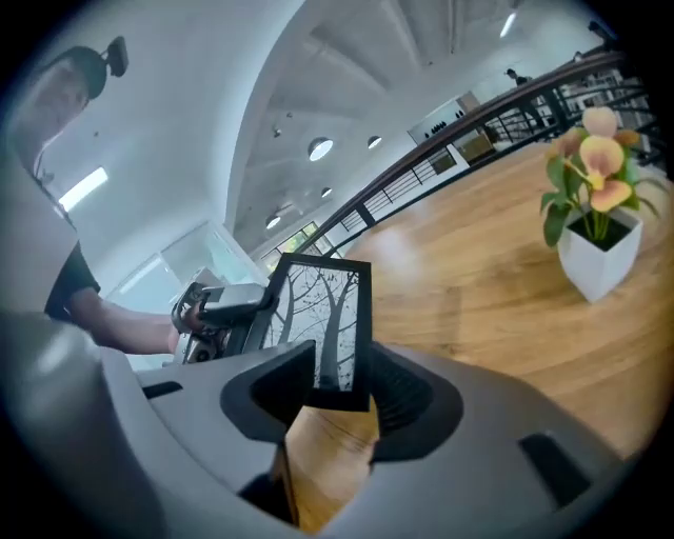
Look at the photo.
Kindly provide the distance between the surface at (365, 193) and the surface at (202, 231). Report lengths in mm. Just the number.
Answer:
2633
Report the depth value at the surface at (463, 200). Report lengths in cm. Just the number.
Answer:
37.9
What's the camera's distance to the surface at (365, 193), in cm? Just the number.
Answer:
94.0
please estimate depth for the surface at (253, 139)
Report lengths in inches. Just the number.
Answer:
48.6
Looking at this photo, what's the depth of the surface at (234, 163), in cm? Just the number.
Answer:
135.0
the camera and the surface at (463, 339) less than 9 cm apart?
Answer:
no
